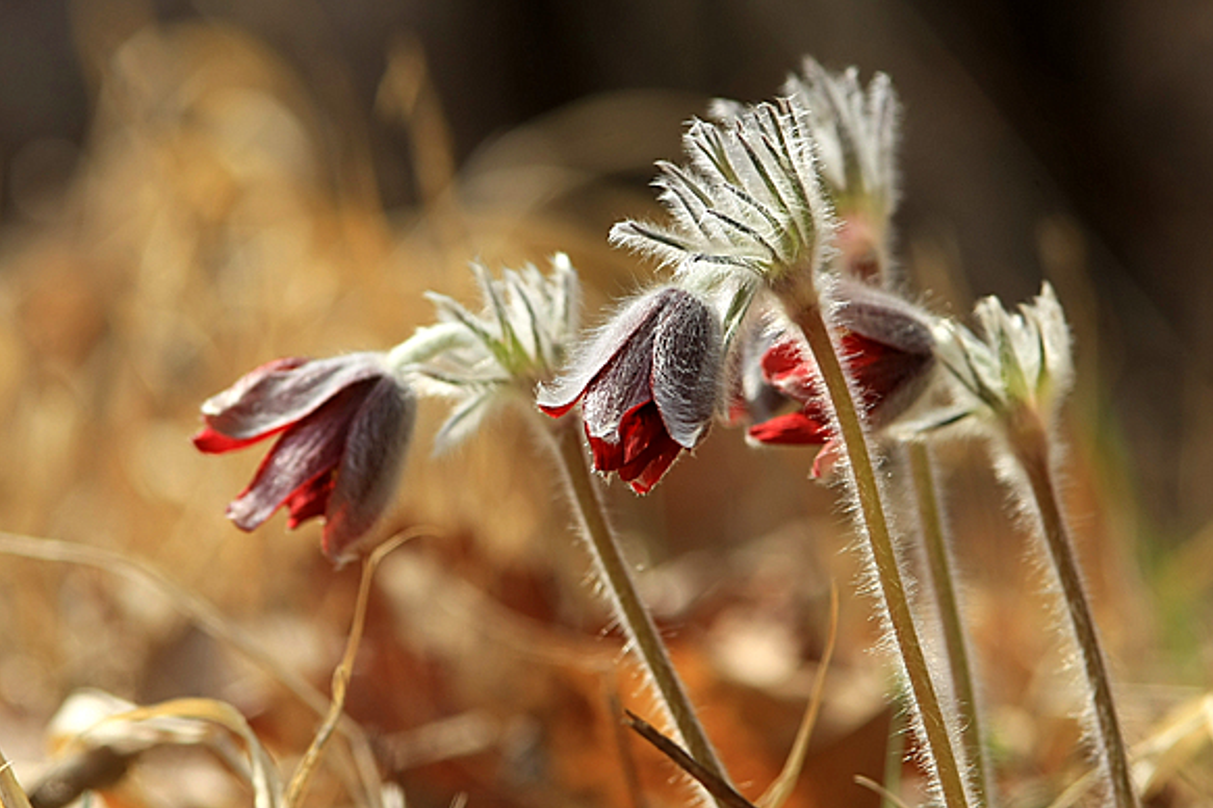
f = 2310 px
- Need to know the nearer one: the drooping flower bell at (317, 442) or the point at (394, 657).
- the drooping flower bell at (317, 442)
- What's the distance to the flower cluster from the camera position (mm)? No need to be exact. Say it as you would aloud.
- three hundred four millimetres
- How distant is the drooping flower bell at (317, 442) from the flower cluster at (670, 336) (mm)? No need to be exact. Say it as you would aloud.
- sixty-two millimetres
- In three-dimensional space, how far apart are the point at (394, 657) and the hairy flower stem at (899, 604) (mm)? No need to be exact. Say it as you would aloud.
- two hundred twelve millimetres
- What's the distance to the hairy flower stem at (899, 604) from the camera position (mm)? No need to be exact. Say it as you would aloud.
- three hundred eleven millimetres
